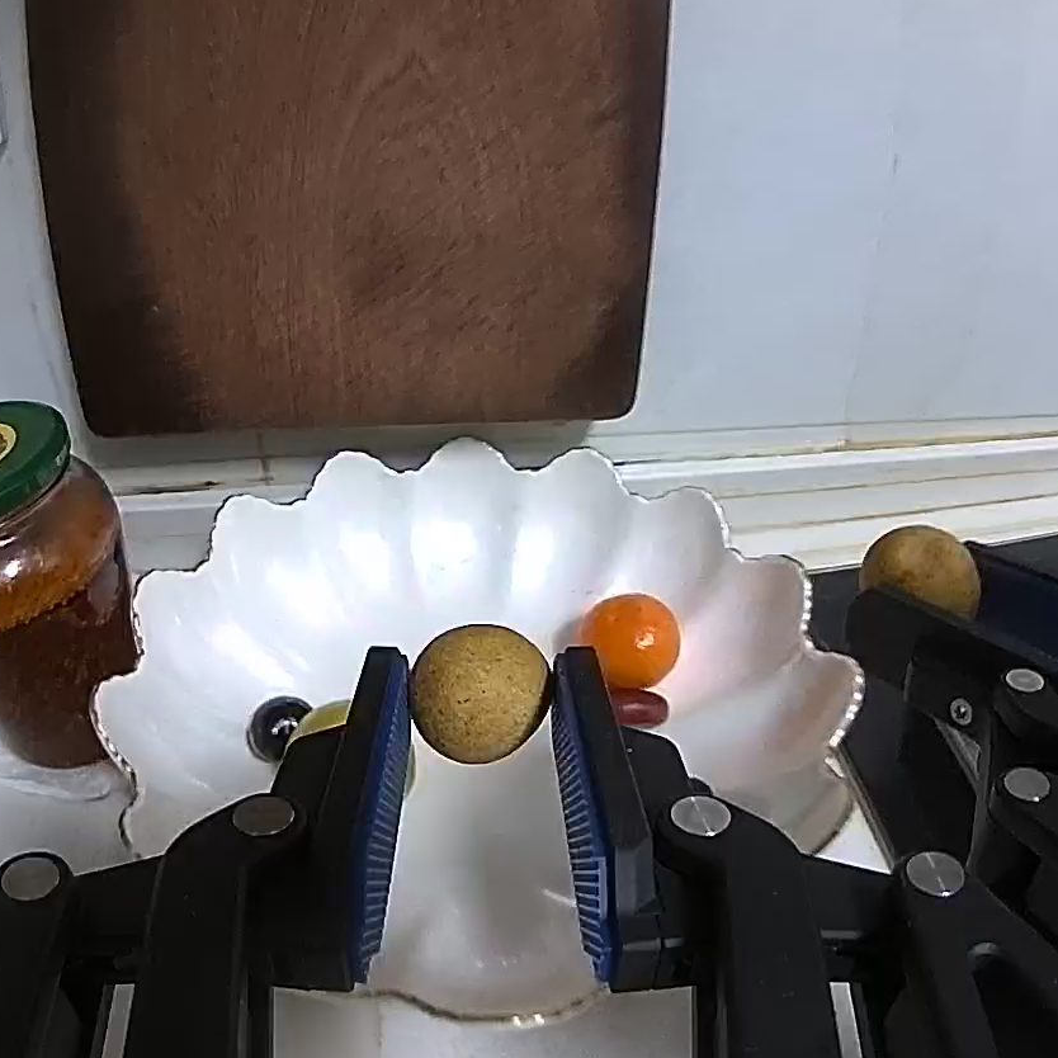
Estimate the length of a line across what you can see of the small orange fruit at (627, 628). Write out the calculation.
Real size ≈ 4.3 cm
Edges: (608, 598), (661, 680)
Size in pixels = √((661 − 608)² + (680 − 598)²) = 98 px
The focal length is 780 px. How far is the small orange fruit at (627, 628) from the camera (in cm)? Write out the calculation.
Distance from the camera = focal length × real size / size in pixels = 780 × 4.3 / 98 = 34.2 cm
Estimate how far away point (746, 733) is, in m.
0.294
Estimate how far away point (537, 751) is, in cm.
31.1
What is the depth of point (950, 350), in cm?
41.4
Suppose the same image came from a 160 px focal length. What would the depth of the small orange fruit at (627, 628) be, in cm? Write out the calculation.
Distance from the camera = focal length × real size / size in pixels = 160 × 4.3 / 98 = 7.0 cm
